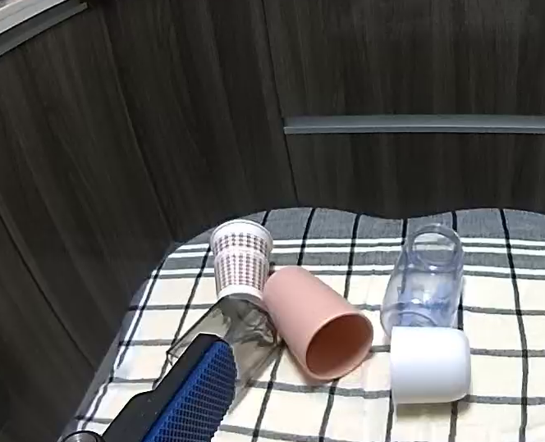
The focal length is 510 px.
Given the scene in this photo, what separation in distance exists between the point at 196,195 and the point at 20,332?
564mm

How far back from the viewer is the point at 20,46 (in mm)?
823

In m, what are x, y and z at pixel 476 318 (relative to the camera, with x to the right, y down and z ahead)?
(0.202, 0.102, 0.475)

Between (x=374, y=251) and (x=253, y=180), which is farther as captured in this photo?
(x=253, y=180)

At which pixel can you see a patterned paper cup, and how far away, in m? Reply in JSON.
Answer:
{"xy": [242, 258], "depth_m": 0.543}

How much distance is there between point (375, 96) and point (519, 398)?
697mm

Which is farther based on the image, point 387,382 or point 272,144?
point 272,144

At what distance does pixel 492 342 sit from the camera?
0.45 metres

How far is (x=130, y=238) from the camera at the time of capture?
47.42 inches

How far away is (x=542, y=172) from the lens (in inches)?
36.53

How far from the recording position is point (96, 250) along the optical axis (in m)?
1.09

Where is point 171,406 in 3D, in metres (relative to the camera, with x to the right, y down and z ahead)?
(-0.021, 0.035, 0.091)

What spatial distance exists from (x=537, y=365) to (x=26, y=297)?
86.1 centimetres

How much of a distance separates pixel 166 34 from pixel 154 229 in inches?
19.91

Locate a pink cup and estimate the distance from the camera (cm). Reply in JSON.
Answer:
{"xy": [317, 322], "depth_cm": 43.2}

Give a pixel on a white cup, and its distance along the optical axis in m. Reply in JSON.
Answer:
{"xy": [429, 364], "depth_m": 0.381}

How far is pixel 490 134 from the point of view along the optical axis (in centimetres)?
91.7

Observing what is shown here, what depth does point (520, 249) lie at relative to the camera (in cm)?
53.4

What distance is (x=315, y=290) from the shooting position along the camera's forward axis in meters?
0.47

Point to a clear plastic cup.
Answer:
[425, 278]

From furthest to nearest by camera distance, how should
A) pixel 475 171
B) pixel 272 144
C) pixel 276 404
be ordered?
pixel 272 144 → pixel 475 171 → pixel 276 404
